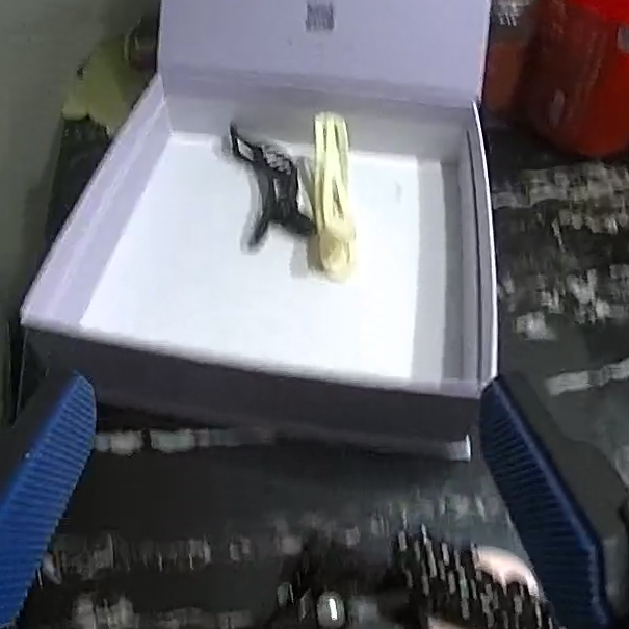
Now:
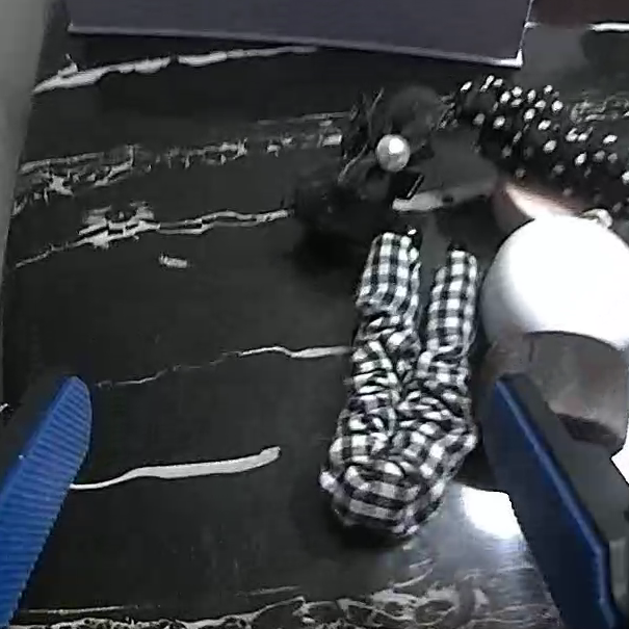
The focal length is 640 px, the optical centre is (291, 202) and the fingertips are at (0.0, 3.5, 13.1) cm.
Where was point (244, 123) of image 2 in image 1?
[210, 518]
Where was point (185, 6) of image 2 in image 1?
[154, 391]
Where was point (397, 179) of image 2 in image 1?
out of view
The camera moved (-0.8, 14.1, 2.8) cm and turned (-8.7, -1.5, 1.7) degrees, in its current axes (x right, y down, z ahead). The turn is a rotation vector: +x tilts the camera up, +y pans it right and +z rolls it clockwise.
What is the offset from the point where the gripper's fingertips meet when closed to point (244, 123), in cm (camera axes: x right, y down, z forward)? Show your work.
In image 1: (210, 518)
Lens distortion: too large to triangulate
Depth: about 26.4 cm
Right of the camera = (x - centre x) * depth / focal length = (244 - 291) * 26.4 / 640 = -1.9 cm
Down from the camera = (y - centre y) * depth / focal length = (123 - 202) * 26.4 / 640 = -3.3 cm
From the fingertips = (right, down, depth) - fingertips = (-1.9, -3.3, 26.4) - (0.0, 3.5, 13.1) = (-1.9, -6.8, 13.3) cm
Between the fingers? no
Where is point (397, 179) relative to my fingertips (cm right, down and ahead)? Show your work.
In image 1: out of view, so can't triangulate
Depth: about 20.7 cm
Right of the camera = (x - centre x) * depth / focal length = (397 - 291) * 20.7 / 640 = 3.4 cm
Down from the camera = (y - centre y) * depth / focal length = (179 - 202) * 20.7 / 640 = -0.7 cm
From the fingertips = (right, down, depth) - fingertips = (3.4, -0.7, 20.7) - (0.0, 3.5, 13.1) = (3.4, -4.2, 7.6) cm
Between the fingers? no
